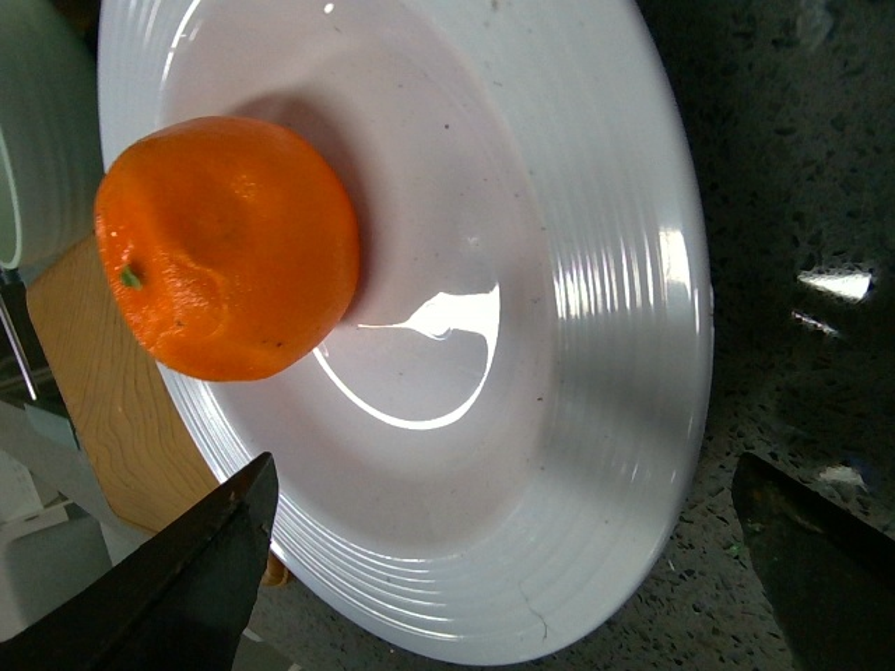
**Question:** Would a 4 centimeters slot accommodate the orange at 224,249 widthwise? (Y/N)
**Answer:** N

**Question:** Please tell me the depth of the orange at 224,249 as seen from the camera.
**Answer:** About 13 centimeters from the camera.

